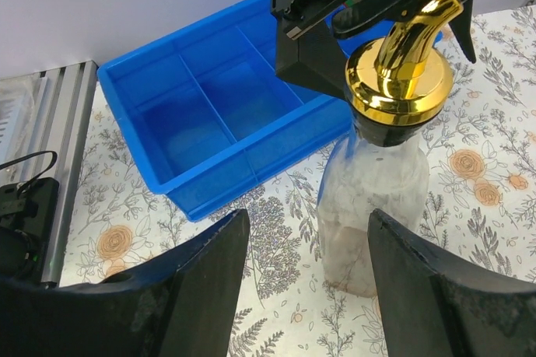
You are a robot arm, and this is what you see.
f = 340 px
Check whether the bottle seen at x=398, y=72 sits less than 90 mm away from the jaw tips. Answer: Yes
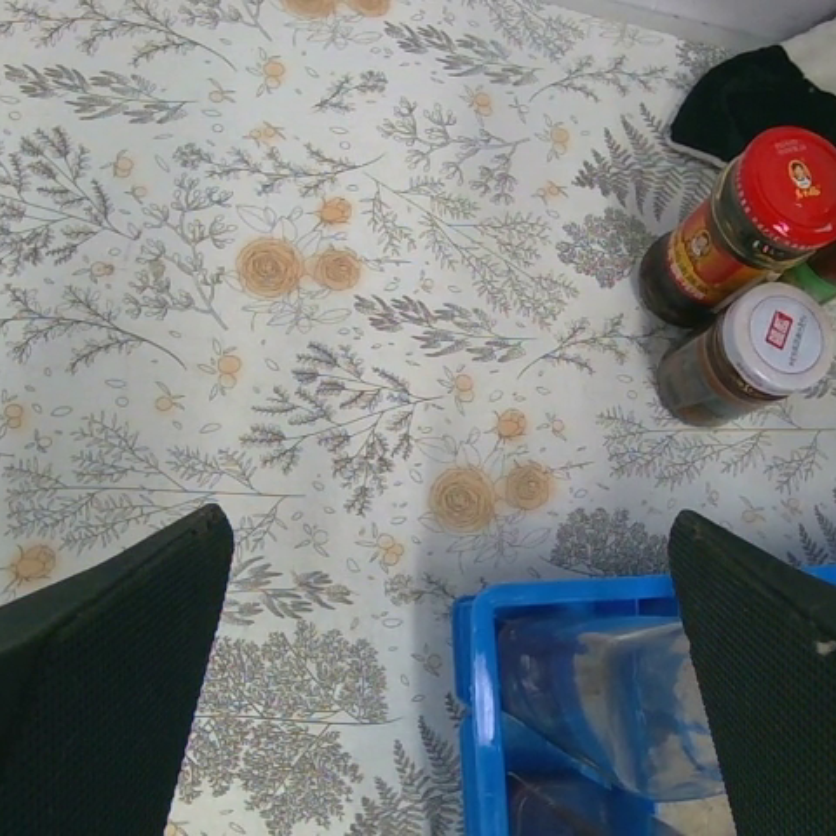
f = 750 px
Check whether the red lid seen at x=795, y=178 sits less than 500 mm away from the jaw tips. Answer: Yes
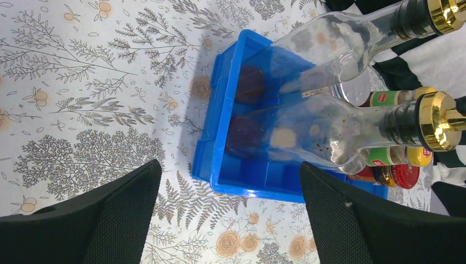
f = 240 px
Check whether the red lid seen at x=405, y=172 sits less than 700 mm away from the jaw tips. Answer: Yes
